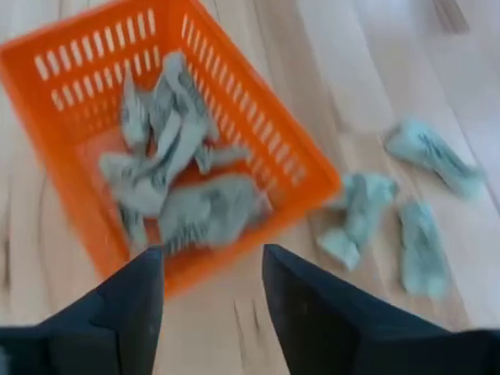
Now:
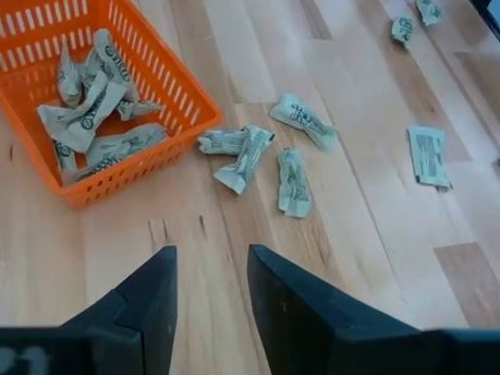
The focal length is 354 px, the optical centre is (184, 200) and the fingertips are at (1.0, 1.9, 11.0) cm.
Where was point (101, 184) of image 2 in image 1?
[182, 266]
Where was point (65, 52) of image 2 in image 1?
[130, 84]
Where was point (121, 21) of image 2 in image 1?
[198, 40]
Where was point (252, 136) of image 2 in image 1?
[369, 191]
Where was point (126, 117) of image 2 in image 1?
[206, 168]
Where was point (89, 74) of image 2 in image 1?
[158, 110]
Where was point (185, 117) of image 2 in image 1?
[285, 173]
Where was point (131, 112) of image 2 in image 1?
[211, 162]
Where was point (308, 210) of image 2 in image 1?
[444, 286]
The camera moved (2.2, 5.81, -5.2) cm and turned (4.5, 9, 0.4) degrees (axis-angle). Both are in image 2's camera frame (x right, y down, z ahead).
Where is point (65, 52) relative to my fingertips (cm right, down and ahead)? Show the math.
In image 1: (130, 84)
Lens distortion: small
Without the rotation = (130, 84) rotated by (-4.5, -9, -0.4) degrees = (72, 111)
Shift in y = 111 − 52 = 59 px
Pixels from centre = 111 − 200 = -89 px
Depth = (focal length × move down − pixels from centre × move ahead) ÷ shift = (354 × 5.81 − (-89) × (-5.2)) ÷ 59 = (2056.74 − 462.8) ÷ 59 = 1593.94 ÷ 59 = 27.0 cm
Right of the camera = (x − centre x) × depth ÷ focal length = (65 − 184) × 27.0 ÷ 354 = -9.1 cm
Down from the camera = (y − centre y) × depth ÷ focal length = (52 − 200) × 27.0 ÷ 354 = -11.3 cm
Offset = (right, down, depth) − fingertips = (-9.1, -11.3, 27.0) − (1.0, 1.9, 11.0) = (-10.1, -13.2, 16.0) cm
Between the fingers? no
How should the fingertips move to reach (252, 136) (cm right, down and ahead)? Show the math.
In image 1: (369, 191)
Lens distortion: small
Without the rotation = (369, 191) rotated by (-4.5, -9, -0.4) degrees = (303, 218)
Shift in y = 218 − 136 = 82 px
Pixels from centre = 218 − 200 = 18 px
Depth = (focal length × move down − pixels from centre × move ahead) ÷ shift = (354 × 5.81 − 18 × (-5.2)) ÷ 82 = (2056.74 − (-93.6)) ÷ 82 = 2150.34 ÷ 82 = 26.2 cm
Right of the camera = (x − centre x) × depth ÷ focal length = (252 − 184) × 26.2 ÷ 354 = 5.0 cm
Down from the camera = (y − centre y) × depth ÷ focal length = (136 − 200) × 26.2 ÷ 354 = -4.7 cm
Offset = (right, down, depth) − fingertips = (5.0, -4.7, 26.2) − (1.0, 1.9, 11.0) = (4.0, -6.6, 15.2) cm
Between the fingers? no
